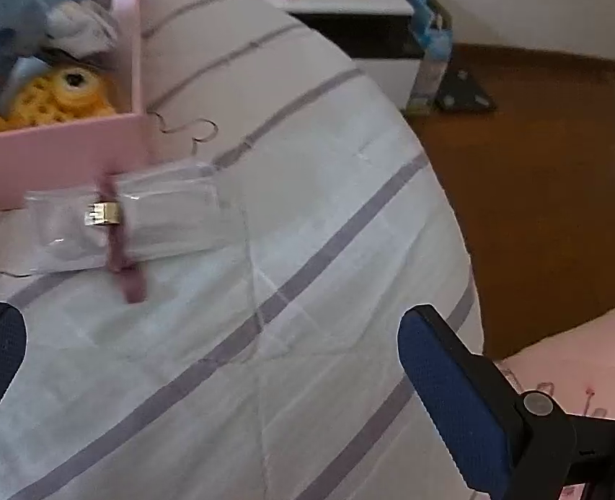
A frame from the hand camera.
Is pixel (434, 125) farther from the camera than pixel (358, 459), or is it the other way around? pixel (434, 125)
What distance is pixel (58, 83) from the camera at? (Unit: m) 0.170
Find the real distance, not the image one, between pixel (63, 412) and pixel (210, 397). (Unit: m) 0.052
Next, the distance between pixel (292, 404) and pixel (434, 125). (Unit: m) 1.383
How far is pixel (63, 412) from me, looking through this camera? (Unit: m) 0.131
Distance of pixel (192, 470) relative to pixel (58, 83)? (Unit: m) 0.173
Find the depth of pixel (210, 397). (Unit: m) 0.145
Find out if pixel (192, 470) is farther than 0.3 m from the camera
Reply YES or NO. NO
